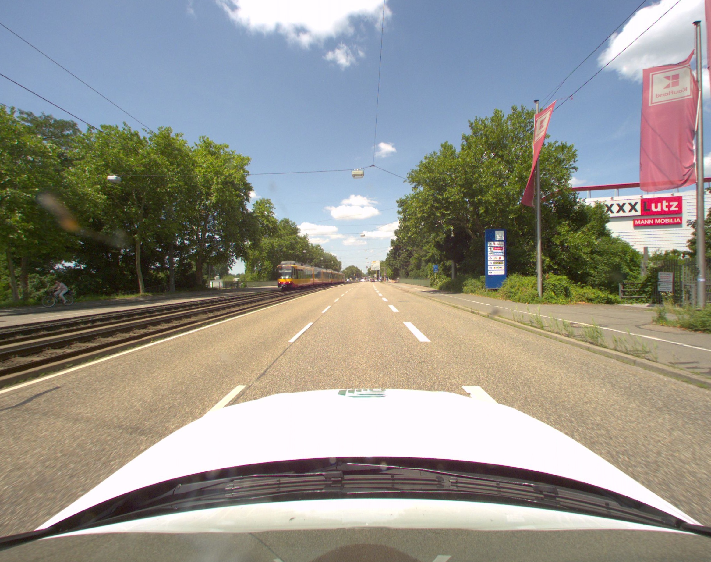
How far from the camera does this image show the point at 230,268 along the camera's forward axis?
49538 millimetres

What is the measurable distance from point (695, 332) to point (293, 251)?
71.1m

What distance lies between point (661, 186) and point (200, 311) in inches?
791

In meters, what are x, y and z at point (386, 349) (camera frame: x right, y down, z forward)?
(0.65, 1.43, 6.26)

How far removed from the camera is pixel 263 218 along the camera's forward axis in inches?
1790

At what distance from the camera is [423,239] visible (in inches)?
2701

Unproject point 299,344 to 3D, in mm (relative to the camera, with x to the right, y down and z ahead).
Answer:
(-1253, 1405, 6638)

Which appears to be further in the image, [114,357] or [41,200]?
[41,200]

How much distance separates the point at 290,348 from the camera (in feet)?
21.0

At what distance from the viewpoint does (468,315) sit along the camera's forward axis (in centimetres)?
1144

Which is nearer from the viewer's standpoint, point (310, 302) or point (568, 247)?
point (310, 302)

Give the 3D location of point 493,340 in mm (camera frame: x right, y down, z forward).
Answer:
(3281, 1388, 6999)

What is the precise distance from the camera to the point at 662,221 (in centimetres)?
7476

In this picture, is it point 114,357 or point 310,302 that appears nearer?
point 114,357

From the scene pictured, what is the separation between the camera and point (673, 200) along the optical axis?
74.0 meters

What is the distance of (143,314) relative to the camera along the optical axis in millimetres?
14391

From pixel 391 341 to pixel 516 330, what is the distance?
3.88 metres

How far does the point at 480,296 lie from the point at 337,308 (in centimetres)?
1089

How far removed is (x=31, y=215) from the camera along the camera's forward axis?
17.4 metres

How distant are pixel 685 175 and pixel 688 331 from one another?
23.0 ft

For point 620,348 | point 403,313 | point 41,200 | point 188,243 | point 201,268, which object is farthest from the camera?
point 188,243

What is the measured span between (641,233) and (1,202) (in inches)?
4408

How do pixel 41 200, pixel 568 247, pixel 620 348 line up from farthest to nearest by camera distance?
pixel 568 247 → pixel 41 200 → pixel 620 348
